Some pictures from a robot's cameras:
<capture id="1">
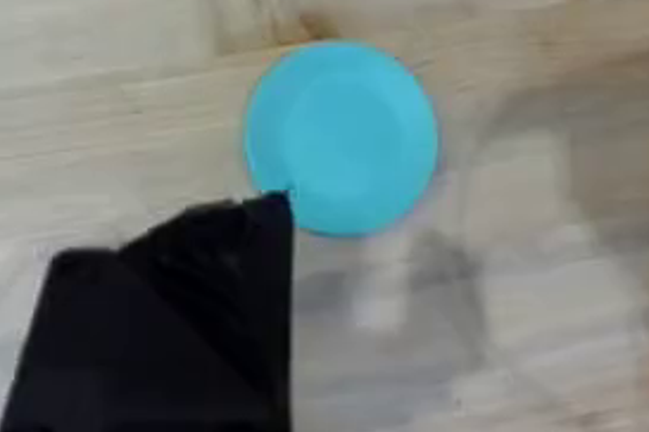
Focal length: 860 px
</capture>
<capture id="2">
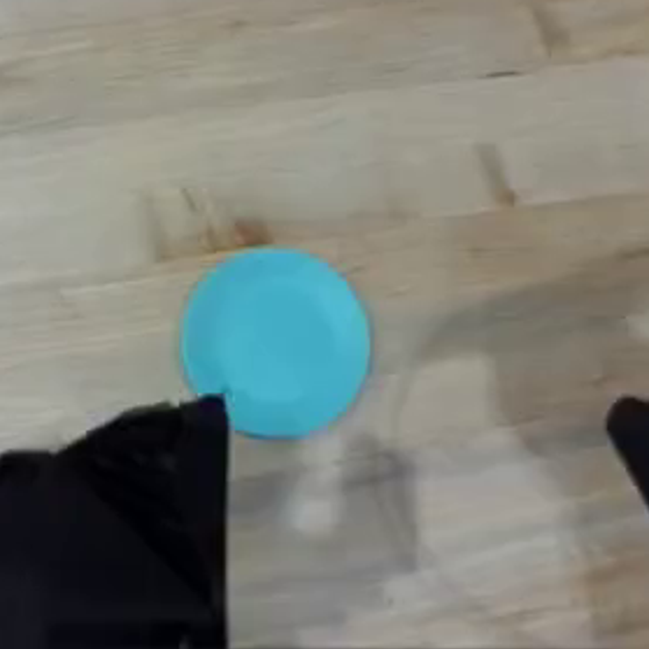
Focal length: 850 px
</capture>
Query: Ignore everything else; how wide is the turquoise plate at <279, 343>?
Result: About 11.5 centimeters, judging by the image.
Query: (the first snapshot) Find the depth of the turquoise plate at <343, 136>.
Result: Roughly 51.2 centimeters from the viewpoint.
